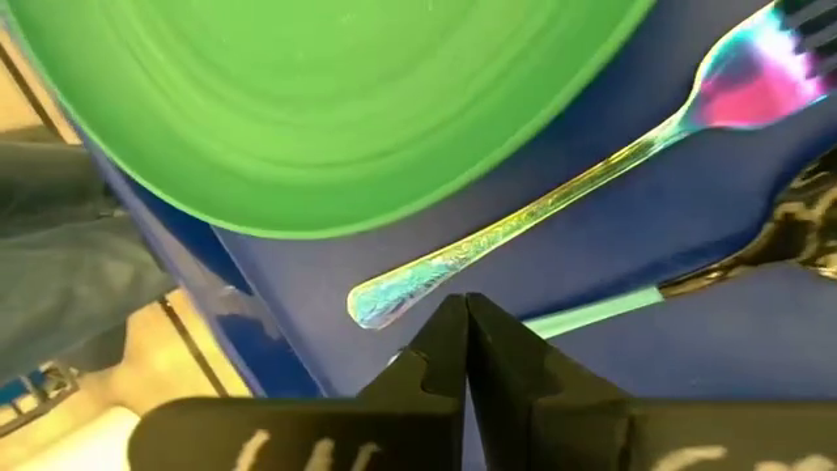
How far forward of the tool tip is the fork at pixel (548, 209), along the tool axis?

0.038 m.

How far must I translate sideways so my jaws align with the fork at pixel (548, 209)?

0.031 m right.

